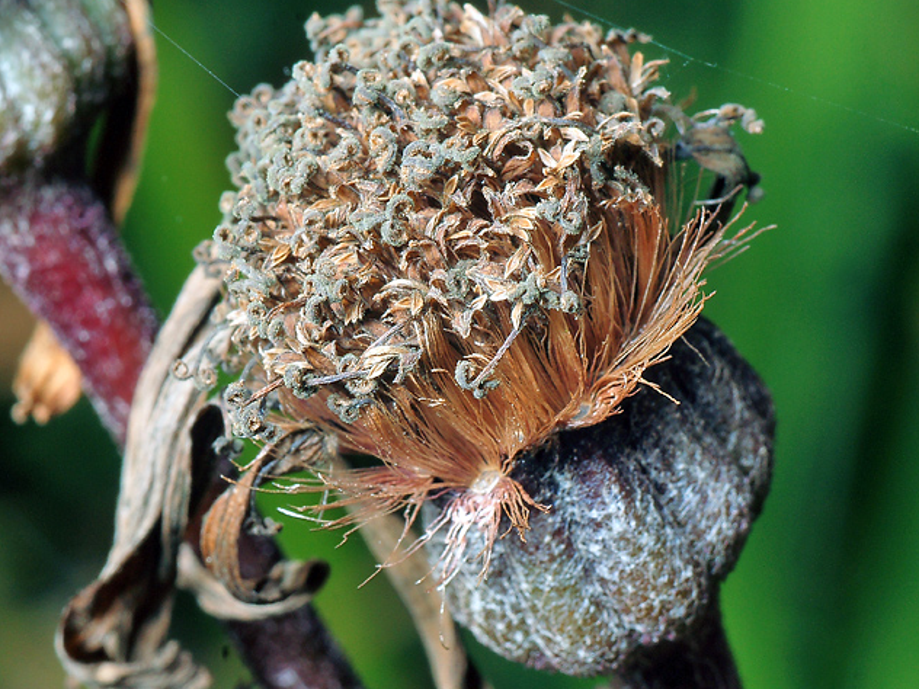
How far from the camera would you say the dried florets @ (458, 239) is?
76mm.
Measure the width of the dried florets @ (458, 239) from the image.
20mm.
